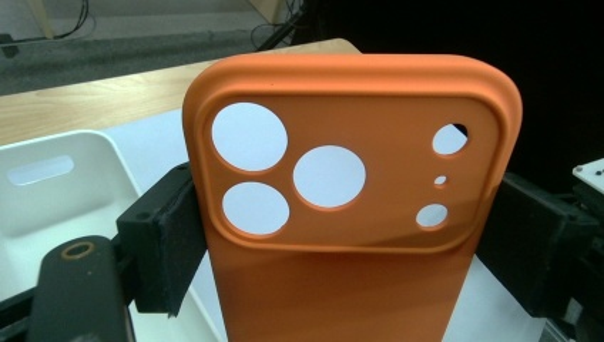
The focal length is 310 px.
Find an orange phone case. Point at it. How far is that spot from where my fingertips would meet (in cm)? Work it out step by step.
Where the fingertips would meet: pixel (329, 176), depth ≈ 11.2 cm
Orange phone case: pixel (353, 275), depth ≈ 8.9 cm
Forward = object depth - fingertip depth = 8.9 - 11.2 = -2.3 cm
Right of the fingertips ≈ 0.5 cm
Down from the fingertips ≈ 2.8 cm
Straight-line distance = √(forward² + right² + down²) = √((-2.3)² + 0.5² + 2.8²) = 3.7 cm
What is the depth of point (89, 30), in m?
1.414
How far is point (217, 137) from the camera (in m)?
0.401
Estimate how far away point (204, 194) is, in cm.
8.0
